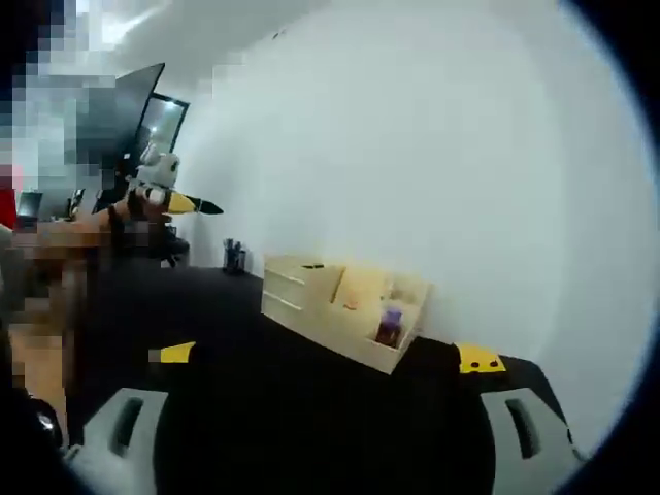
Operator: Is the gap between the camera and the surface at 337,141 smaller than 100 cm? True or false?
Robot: true
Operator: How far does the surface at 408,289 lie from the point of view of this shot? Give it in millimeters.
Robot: 511 mm
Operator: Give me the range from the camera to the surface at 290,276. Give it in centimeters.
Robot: 46.6 cm
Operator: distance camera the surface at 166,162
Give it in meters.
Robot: 0.290 m
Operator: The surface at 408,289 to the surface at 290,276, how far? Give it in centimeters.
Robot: 28.9 cm
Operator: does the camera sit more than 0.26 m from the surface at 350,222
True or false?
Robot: true
